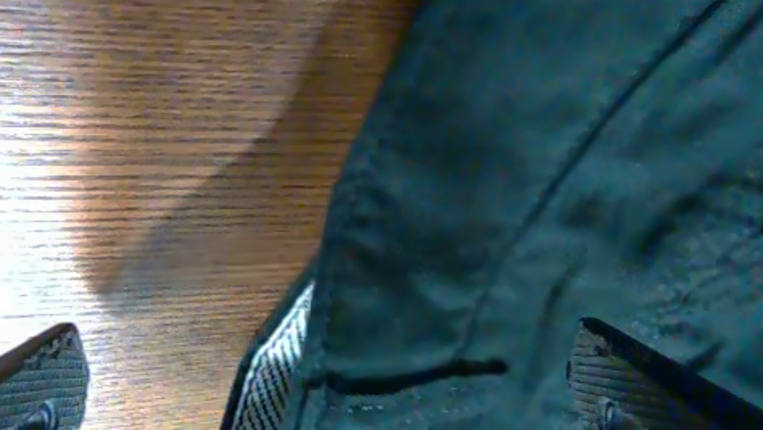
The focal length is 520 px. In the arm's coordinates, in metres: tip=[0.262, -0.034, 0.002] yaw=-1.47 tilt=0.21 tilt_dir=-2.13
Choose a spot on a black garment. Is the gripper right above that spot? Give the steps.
Black garment: pixel (593, 171)
Spot straight below the gripper: (315, 284)
Error right in the picture ~ 0.059 m
Error up in the picture ~ 0.020 m
Picture right, in the arm's axes = (cos(yaw), sin(yaw)) = (cos(-1.47), sin(-1.47)) = (0.101, -0.995)
Picture up, in the arm's axes = (-sin(yaw), cos(yaw)) = (0.995, 0.101)
Move = error right * picture right + error up * picture up = 0.059 * (0.101, -0.995) + 0.020 * (0.995, 0.101) = (0.026, -0.057) m
New position = tip + move = (0.262, -0.034) + (0.026, -0.057) = (0.288, -0.091) m
Length of the move = sqrt(0.026**2 + (-0.057)**2) = 0.063 m
Lined up (within 0.02 m)? 0.063 >= 0.02, so no
